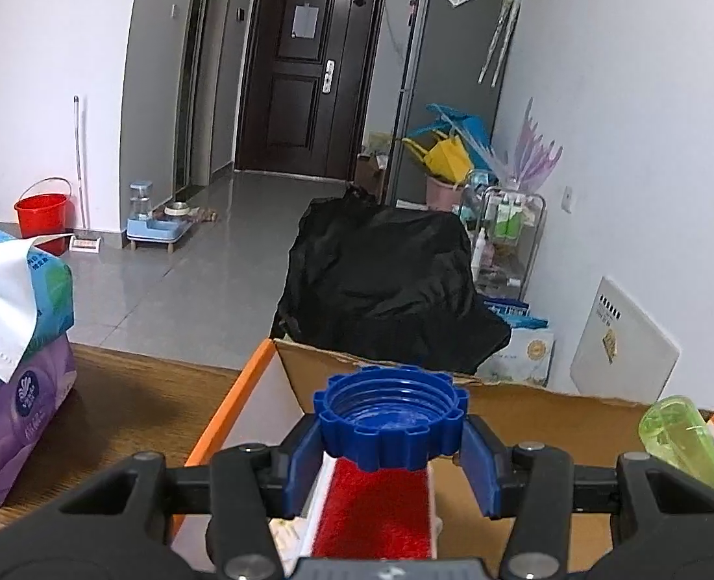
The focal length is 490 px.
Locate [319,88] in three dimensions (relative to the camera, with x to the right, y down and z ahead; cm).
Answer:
(-37.5, -187.4, 425.5)

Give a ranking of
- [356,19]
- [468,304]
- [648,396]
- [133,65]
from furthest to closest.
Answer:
[356,19] > [133,65] > [468,304] > [648,396]

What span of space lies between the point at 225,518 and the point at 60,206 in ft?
9.032

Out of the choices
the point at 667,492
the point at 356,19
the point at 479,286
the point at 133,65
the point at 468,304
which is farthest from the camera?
the point at 356,19

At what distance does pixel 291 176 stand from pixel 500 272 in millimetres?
3110

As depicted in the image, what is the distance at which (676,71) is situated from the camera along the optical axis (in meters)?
0.955

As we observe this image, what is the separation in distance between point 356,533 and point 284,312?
0.867 metres

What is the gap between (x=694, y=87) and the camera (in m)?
0.885

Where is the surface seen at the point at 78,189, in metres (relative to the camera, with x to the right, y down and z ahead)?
(-1.564, -0.571, 2.365)

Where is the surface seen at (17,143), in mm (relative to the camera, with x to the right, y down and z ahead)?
(-1982, -857, 2223)

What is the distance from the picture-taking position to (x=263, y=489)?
0.097m

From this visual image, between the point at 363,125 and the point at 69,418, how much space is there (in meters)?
4.413

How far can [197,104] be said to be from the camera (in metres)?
3.517

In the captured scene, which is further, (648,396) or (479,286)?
(479,286)

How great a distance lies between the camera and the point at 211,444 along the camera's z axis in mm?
217

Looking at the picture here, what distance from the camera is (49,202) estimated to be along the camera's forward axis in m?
2.331

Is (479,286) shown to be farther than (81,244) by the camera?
No

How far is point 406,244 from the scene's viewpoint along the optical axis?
4.485 feet

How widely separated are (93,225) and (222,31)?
6.587ft

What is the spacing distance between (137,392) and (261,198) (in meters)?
3.470

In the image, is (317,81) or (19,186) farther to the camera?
(317,81)

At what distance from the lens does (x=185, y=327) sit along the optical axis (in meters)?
1.888

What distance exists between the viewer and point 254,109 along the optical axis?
4.324 metres
